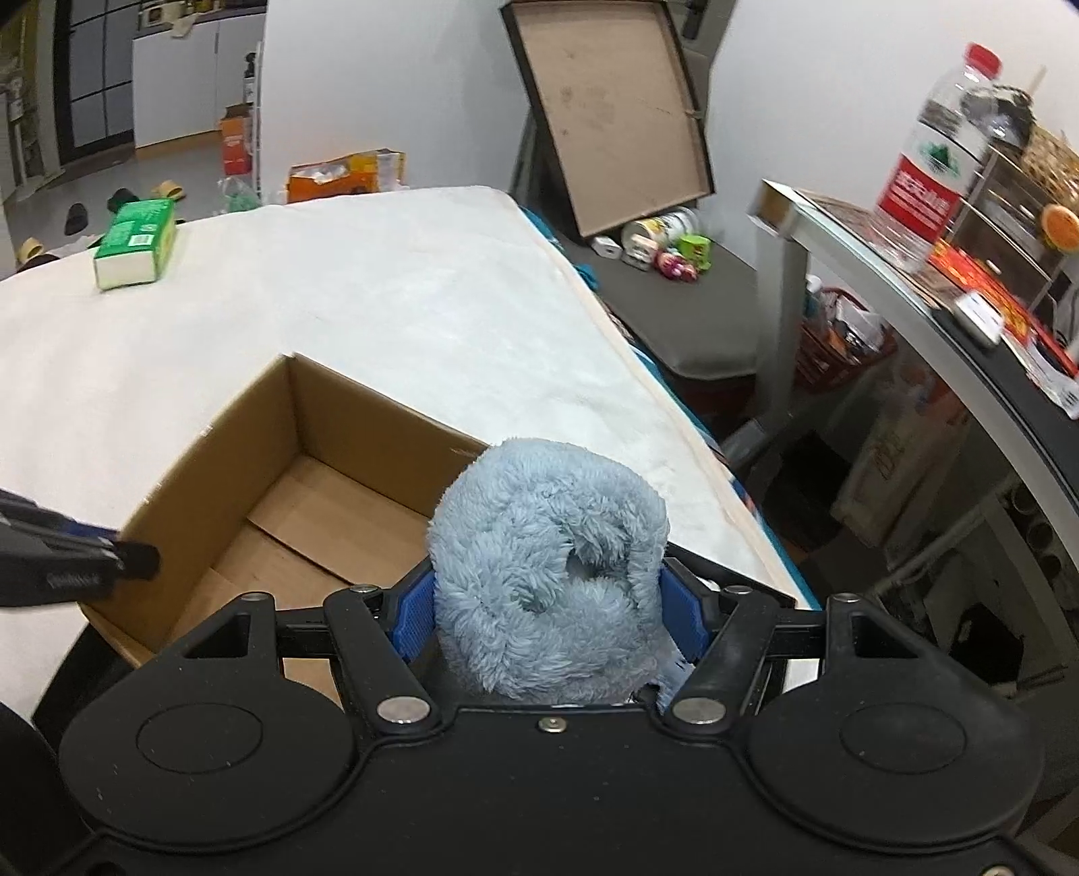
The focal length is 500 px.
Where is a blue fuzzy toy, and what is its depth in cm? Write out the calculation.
Position in the image: (548, 540)
Endpoints: (436, 572), (658, 571)
Apparent span = sqrt((658 - 436)**2 + (572 - 571)**2) = 222 px
Actual span ~ 5.6 cm
Depth = focal length * actual span / apparent span = 500 * 5.6 / 222 = 12.6 cm
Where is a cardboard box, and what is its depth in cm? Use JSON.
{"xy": [312, 488], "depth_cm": 31.6}
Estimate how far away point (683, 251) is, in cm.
77.3
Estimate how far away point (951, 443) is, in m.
0.484
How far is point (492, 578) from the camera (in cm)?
11.6
